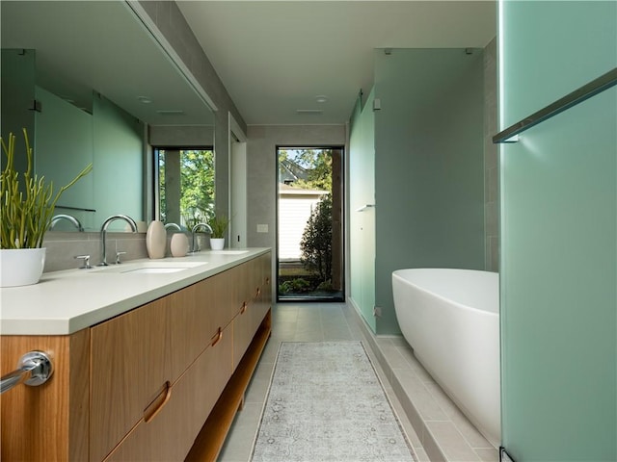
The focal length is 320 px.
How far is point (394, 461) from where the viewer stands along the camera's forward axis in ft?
4.36

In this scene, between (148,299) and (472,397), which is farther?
(472,397)

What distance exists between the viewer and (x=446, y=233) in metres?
2.67

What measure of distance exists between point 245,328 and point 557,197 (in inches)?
62.1

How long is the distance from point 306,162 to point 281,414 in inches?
136

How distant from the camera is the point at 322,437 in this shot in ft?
4.89

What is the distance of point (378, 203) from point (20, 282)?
7.55ft

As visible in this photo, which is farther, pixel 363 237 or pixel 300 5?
pixel 363 237

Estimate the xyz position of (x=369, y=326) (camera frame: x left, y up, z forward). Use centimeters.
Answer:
(-55, -87, 290)

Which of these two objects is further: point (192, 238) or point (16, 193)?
point (192, 238)

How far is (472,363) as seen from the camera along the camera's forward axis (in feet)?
4.26

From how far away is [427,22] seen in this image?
7.56 feet

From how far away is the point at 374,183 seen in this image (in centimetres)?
269

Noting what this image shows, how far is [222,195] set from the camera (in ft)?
10.5

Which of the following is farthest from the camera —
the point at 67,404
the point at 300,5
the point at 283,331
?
the point at 283,331

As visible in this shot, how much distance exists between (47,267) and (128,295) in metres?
0.75

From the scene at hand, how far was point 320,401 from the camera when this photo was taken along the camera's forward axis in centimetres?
181

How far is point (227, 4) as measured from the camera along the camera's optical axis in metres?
2.10

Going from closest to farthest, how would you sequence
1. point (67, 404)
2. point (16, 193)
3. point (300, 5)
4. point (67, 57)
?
point (67, 404)
point (16, 193)
point (67, 57)
point (300, 5)

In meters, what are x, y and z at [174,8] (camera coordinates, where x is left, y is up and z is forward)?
(0.86, 1.43, 2.05)

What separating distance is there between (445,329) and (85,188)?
5.55 ft

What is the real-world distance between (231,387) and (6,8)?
6.04 ft

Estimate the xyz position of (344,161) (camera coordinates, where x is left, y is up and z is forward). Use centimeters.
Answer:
(-50, 97, 445)
